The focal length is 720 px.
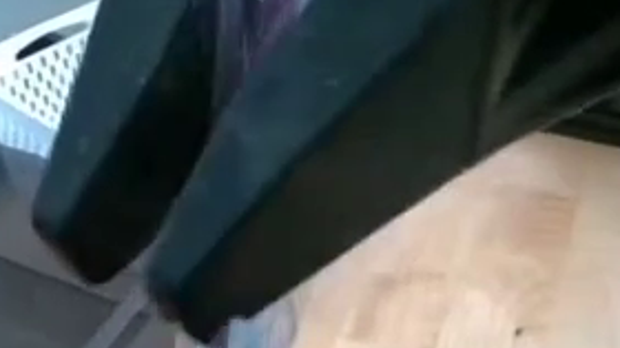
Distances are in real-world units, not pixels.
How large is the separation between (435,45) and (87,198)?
2.9cm

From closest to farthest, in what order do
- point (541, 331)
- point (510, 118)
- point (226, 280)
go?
1. point (226, 280)
2. point (510, 118)
3. point (541, 331)

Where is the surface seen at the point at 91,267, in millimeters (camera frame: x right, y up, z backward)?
(-19, -8, -61)

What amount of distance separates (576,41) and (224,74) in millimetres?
38

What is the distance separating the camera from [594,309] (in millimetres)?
401

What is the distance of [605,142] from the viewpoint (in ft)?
1.703

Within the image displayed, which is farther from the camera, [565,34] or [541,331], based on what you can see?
[541,331]

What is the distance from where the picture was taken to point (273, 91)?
0.055 meters

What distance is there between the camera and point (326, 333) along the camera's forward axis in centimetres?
37.4

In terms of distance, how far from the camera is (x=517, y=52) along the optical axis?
0.070 m

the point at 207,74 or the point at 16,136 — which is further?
the point at 16,136

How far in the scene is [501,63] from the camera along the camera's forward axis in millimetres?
66

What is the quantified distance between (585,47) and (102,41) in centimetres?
5.1

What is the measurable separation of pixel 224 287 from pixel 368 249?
378mm

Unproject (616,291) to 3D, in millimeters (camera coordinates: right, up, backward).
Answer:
(158, -64, -412)

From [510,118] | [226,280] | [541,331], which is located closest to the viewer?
[226,280]

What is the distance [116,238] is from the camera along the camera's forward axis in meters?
0.061

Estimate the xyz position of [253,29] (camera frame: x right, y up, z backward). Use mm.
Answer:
(-6, 14, -72)

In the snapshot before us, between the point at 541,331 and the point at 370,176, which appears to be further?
the point at 541,331

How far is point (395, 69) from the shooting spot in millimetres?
55

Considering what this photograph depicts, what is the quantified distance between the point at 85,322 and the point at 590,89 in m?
0.328

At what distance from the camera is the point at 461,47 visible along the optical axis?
0.059 meters
